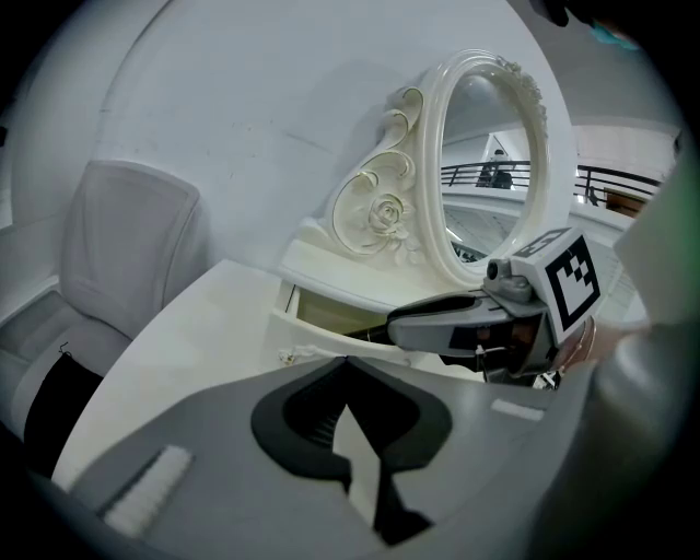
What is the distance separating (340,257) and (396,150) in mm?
202

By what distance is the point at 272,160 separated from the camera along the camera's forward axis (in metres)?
0.235

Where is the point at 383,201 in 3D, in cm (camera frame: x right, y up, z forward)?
(5.7, 11.8, 24.1)

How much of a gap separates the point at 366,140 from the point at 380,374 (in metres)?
0.340

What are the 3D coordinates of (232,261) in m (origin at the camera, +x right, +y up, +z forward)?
(-0.220, 0.029, 0.280)

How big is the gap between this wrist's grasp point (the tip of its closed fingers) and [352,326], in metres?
0.132

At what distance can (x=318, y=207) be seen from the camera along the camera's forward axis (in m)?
0.278

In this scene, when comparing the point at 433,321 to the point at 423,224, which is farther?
the point at 423,224

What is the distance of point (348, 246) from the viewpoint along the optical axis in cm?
27.5

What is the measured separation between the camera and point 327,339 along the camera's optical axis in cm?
11.8

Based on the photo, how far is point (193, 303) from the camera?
158mm

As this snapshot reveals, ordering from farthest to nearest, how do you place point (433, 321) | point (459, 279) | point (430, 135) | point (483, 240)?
point (483, 240), point (459, 279), point (430, 135), point (433, 321)

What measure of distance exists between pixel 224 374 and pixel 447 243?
396mm

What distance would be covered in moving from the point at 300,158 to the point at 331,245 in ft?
0.540

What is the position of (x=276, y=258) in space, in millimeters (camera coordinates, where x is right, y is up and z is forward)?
(-134, 35, 300)

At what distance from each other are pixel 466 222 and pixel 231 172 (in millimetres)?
4877

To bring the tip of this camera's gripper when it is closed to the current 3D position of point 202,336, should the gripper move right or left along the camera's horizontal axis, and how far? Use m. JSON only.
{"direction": "left", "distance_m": 0.157}

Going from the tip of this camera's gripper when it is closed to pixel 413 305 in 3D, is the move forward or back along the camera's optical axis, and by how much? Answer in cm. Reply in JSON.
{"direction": "forward", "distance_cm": 6.1}

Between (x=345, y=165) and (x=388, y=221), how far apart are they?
0.421 ft

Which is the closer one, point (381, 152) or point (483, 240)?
point (381, 152)

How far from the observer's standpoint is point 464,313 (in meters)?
0.118

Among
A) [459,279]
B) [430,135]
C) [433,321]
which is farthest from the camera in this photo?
[459,279]

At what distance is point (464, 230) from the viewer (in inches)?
144.74

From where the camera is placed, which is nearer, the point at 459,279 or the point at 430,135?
the point at 430,135

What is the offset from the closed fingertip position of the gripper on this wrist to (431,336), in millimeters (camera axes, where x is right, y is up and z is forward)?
(61, 5, 11)

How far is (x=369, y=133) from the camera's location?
240mm

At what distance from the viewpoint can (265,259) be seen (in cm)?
29.6
